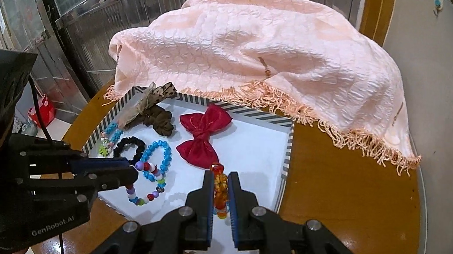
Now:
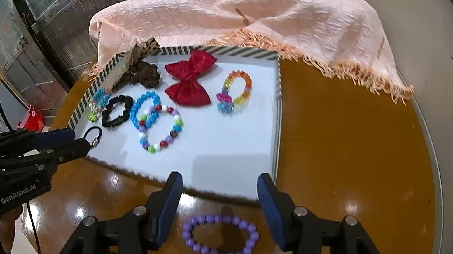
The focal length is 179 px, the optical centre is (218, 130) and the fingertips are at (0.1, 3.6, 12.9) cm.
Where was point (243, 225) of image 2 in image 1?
out of view
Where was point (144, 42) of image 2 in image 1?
[161, 87]
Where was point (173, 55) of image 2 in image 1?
[189, 103]
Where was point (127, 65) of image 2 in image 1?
[142, 108]
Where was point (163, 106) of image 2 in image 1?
[173, 161]
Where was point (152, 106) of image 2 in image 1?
[163, 157]
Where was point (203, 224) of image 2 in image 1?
out of view
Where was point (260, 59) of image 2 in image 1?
[274, 124]
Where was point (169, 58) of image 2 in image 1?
[185, 104]
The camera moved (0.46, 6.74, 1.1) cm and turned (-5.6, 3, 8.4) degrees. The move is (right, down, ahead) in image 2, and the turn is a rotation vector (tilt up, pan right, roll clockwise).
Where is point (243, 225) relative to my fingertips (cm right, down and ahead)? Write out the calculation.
Same point in image 1: out of view, so can't triangulate
Depth by eye ≈ 16.2 cm
Right of the camera ≈ 2.5 cm
Down from the camera ≈ 9.7 cm
From the fingertips = (right, down, depth) - fingertips = (2.5, 9.7, 16.2) - (0.1, 3.6, 12.9) = (2.4, 6.1, 3.3) cm
Between the fingers? no
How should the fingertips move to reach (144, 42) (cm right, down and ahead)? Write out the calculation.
Same point in image 1: (161, 87)
Lens distortion: too large to triangulate
Depth by eye ≈ 26.2 cm
Right of the camera ≈ -12.7 cm
Down from the camera ≈ -15.2 cm
From the fingertips = (right, down, depth) - fingertips = (-12.7, -15.2, 26.2) - (0.1, 3.6, 12.9) = (-12.8, -18.8, 13.3) cm
Between the fingers? no
